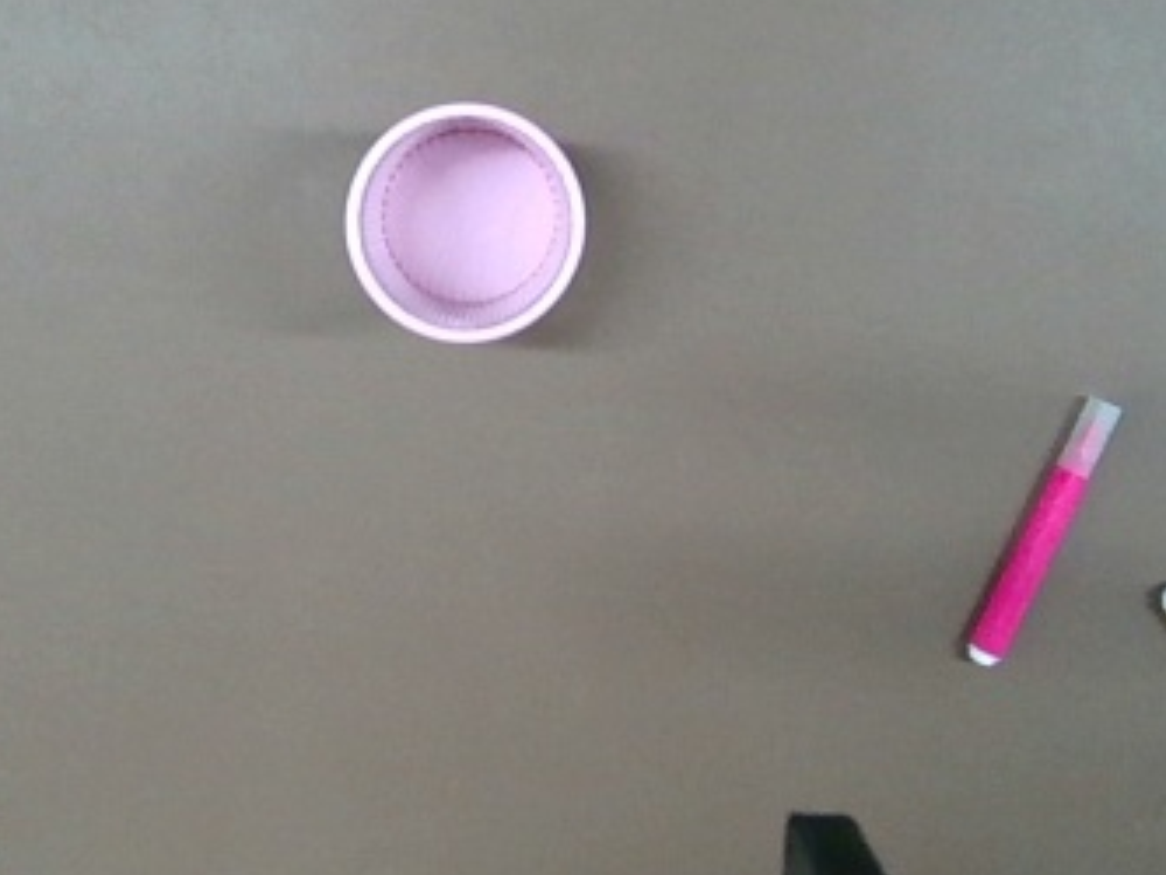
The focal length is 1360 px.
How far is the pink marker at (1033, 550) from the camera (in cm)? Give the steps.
Actual size ≈ 13.3 cm
Endpoints: (977, 662), (1107, 403)
Size in pixels = √((1107 − 977)² + (662 − 403)²) = 290 px
Distance from the camera = focal length × actual size ÷ size in pixels = 1360 × 13.3 ÷ 290 = 62.4 cm
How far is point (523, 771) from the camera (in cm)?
65.0
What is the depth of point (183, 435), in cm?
62.8
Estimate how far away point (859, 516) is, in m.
0.628
